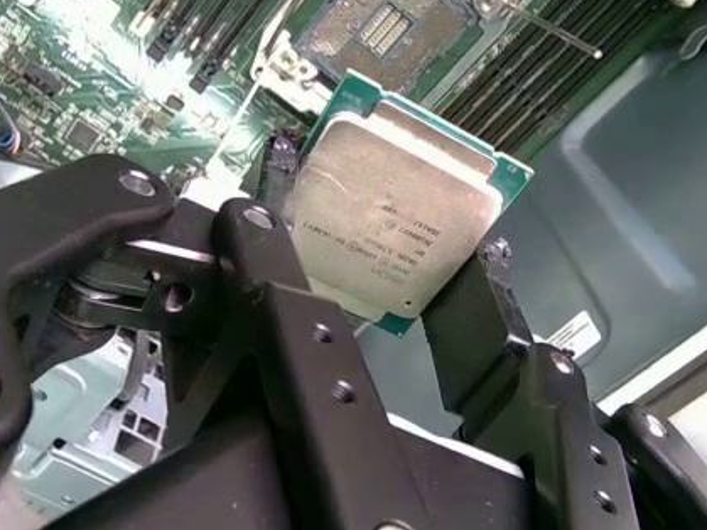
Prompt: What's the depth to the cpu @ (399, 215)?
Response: It's about 0.145 m away.

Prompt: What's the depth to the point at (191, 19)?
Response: It's about 0.265 m away.

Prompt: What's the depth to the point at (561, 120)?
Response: It's about 0.301 m away.

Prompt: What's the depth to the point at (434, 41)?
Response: It's about 0.278 m away.

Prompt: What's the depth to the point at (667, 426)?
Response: It's about 0.120 m away.

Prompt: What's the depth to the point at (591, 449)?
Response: It's about 0.100 m away.

